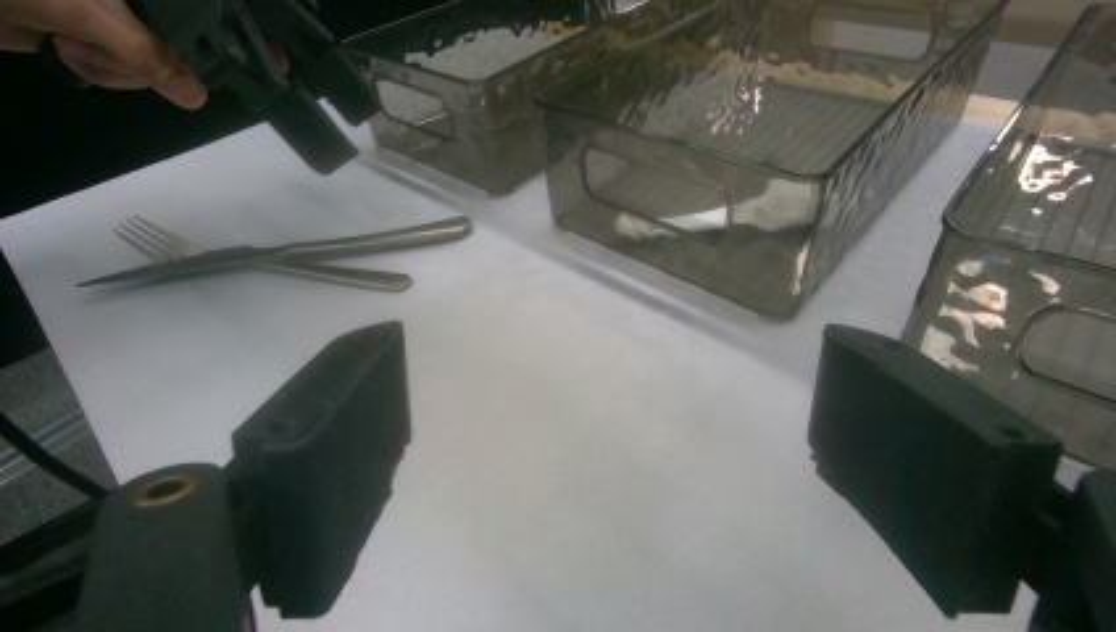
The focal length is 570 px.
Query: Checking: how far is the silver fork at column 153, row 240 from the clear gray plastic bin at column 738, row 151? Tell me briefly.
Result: Straight line: 38.9 centimeters.
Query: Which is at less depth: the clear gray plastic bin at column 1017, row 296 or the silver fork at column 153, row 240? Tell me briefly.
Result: That would be the clear gray plastic bin.
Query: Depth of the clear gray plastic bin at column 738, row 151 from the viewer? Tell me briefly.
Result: About 38.0 centimeters.
